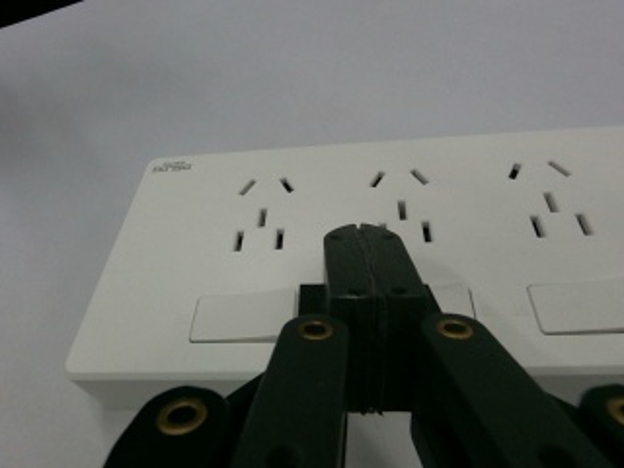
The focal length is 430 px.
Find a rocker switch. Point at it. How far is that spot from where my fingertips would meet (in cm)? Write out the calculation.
Where the fingertips would meet: at (354, 258), depth: about 11.2 cm
Rocker switch: at (238, 316), depth: about 11.2 cm
Forward = object depth - fingertip depth = 11.2 - 11.2 = 0.0 cm
Right of the fingertips: about -3.0 cm
Down from the fingertips: about 1.5 cm
Total distance = sqrt(forward^2 + right^2 + down^2) = sqrt(0.0^2 + (-3.0)^2 + 1.5^2) = 3.4 cm
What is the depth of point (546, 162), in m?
0.135
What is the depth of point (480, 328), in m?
0.070
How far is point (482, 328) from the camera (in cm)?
7.0
